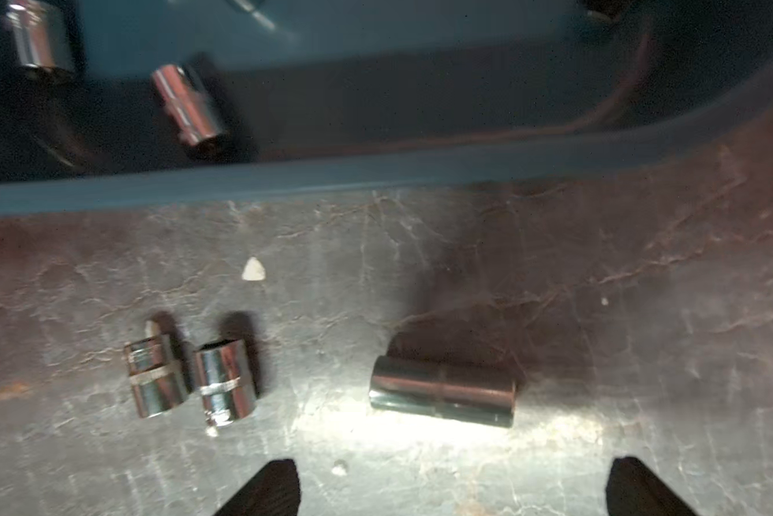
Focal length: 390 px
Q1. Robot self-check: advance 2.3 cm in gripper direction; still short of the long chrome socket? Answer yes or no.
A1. yes

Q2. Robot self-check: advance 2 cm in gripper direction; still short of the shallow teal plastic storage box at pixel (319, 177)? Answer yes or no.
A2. no

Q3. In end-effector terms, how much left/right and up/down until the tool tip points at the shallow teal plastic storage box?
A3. 2.3 cm left, then 6.9 cm up

